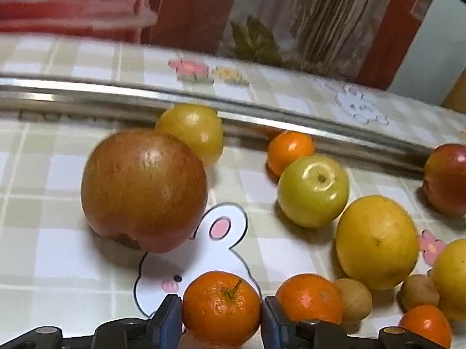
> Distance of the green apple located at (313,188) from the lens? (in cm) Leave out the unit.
23.3
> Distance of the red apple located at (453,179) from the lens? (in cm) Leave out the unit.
28.8
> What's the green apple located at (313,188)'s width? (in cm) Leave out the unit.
4.7
